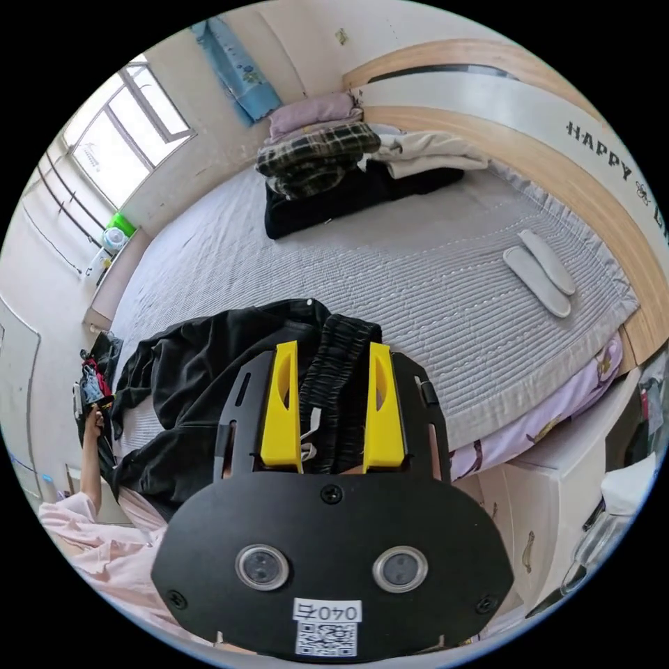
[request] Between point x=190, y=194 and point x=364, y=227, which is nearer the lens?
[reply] It's point x=364, y=227.
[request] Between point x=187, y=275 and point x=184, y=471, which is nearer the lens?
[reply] It's point x=184, y=471.
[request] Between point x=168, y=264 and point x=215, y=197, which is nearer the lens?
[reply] It's point x=168, y=264.
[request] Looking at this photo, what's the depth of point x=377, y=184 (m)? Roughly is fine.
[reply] About 0.35 metres.
